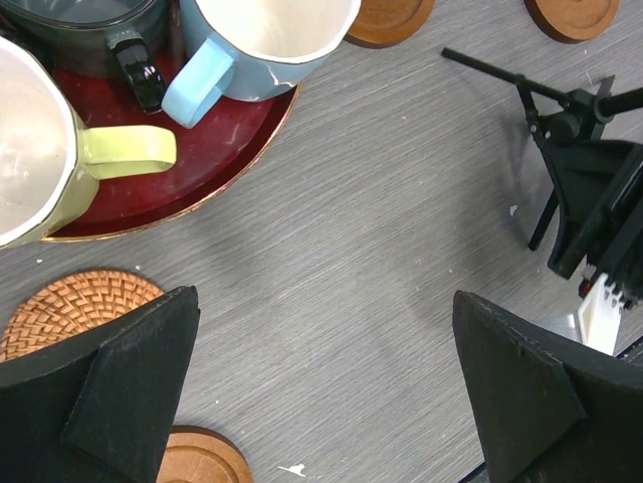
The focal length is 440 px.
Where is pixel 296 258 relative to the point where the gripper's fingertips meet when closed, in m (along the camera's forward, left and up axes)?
(0.171, 0.019, 0.007)

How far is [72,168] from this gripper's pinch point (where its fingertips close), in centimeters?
10.9

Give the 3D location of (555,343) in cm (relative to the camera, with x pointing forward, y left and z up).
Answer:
(9.4, -5.2, -2.3)

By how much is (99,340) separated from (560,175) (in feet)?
1.085

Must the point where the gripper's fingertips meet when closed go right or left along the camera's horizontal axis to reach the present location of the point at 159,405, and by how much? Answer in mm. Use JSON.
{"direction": "left", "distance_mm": 45}

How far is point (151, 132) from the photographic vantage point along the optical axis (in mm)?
190

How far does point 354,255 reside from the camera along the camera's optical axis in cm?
33.4

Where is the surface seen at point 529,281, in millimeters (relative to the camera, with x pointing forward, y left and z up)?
(391, -191, -36)

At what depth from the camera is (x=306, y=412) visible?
12.89 inches

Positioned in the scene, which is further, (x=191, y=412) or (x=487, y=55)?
(x=487, y=55)

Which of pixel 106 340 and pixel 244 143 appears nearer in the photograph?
pixel 106 340

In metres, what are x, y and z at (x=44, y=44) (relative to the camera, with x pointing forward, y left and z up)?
(0.207, 0.131, 0.093)

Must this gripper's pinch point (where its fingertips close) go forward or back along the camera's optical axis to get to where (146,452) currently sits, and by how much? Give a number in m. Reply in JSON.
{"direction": "back", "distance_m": 0.040}

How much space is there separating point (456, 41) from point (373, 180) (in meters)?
0.139

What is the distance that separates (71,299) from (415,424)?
0.275 meters

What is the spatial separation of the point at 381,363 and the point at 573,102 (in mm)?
246

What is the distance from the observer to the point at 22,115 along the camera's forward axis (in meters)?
0.236

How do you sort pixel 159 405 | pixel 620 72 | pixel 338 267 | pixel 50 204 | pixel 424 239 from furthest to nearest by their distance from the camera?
pixel 620 72 → pixel 424 239 → pixel 338 267 → pixel 50 204 → pixel 159 405

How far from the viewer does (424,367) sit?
0.358 meters

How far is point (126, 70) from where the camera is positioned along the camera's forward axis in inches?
8.13

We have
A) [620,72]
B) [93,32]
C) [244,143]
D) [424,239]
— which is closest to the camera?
[93,32]

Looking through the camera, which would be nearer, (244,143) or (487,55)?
(244,143)

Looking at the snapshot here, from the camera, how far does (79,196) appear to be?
7.96 inches

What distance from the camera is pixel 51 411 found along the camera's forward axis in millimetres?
73

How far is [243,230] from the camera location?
0.307m

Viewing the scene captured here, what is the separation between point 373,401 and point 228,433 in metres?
0.114

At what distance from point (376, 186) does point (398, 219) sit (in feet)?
0.106
